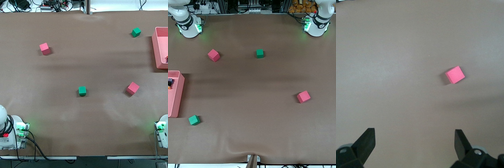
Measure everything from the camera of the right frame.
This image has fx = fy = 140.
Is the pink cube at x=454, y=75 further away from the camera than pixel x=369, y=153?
yes
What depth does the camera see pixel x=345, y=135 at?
69.6 cm
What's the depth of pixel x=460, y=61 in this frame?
65.3 cm
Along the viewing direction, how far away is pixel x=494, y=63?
64.7 cm
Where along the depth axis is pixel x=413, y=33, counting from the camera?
65.2 cm
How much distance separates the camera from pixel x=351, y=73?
67.5 cm
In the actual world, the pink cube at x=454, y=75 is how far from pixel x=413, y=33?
28.1 cm
